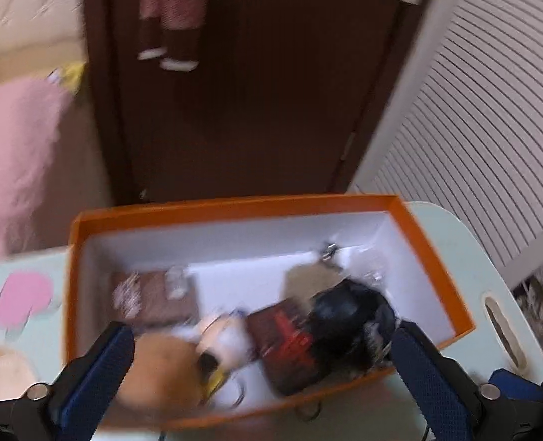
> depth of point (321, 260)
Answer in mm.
237 mm
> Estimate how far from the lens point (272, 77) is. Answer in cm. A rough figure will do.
71 cm
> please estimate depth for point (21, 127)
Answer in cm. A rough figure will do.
41 cm
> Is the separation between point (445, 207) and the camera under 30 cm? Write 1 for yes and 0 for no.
0
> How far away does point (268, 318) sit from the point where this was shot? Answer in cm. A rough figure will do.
19 cm
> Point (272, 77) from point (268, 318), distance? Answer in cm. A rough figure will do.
67 cm
